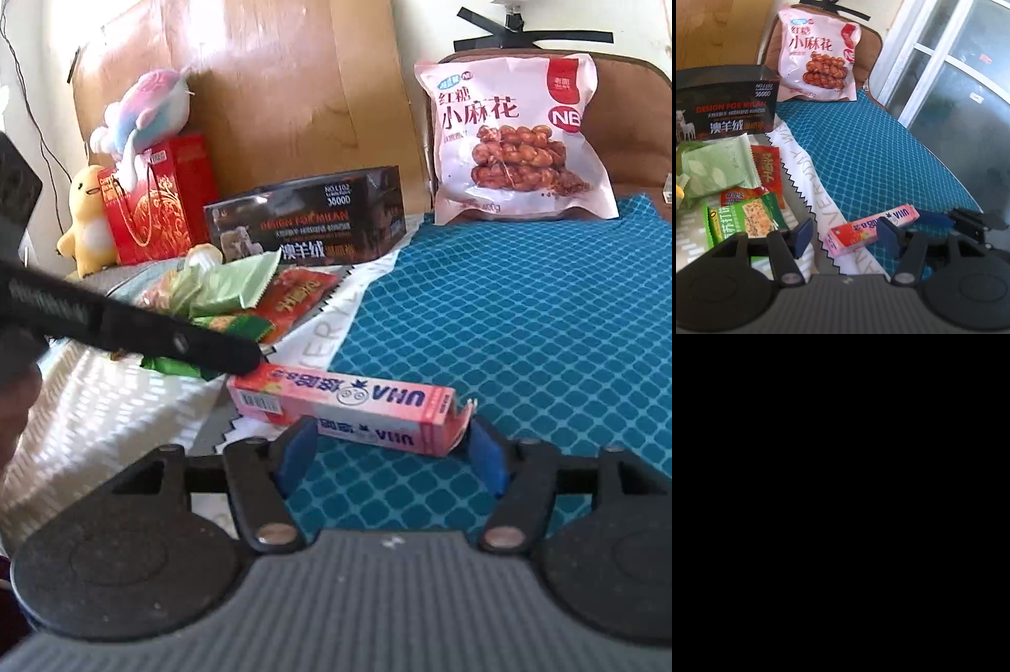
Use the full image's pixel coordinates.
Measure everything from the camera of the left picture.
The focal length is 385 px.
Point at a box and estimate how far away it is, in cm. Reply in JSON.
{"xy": [343, 406], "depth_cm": 14.2}
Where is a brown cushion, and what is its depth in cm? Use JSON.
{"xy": [638, 129], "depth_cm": 39.9}
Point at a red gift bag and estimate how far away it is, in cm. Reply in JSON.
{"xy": [157, 196], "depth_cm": 51.2}
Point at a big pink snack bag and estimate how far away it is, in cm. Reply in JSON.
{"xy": [519, 139], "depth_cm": 36.5}
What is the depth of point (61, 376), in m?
0.26
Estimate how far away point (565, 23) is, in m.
0.36
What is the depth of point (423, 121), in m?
0.49
